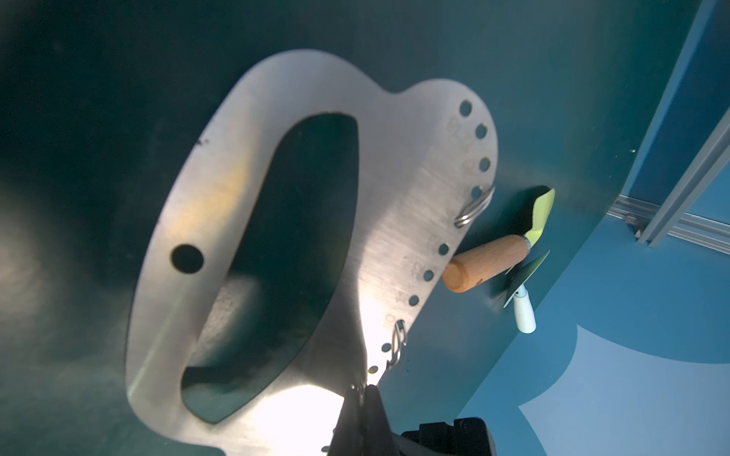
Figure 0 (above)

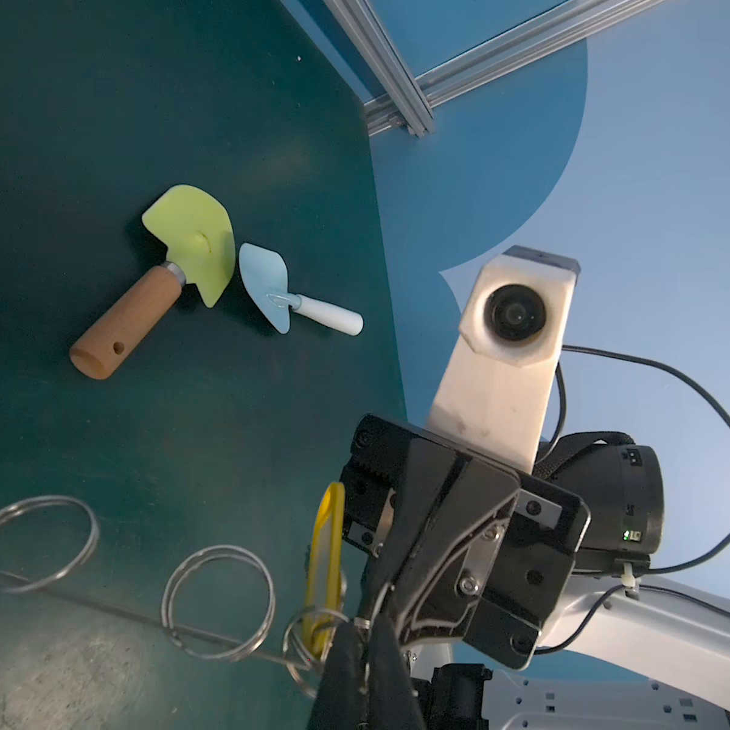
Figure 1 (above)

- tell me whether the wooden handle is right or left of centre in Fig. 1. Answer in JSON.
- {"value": "left"}
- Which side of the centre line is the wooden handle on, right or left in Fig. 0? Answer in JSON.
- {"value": "right"}
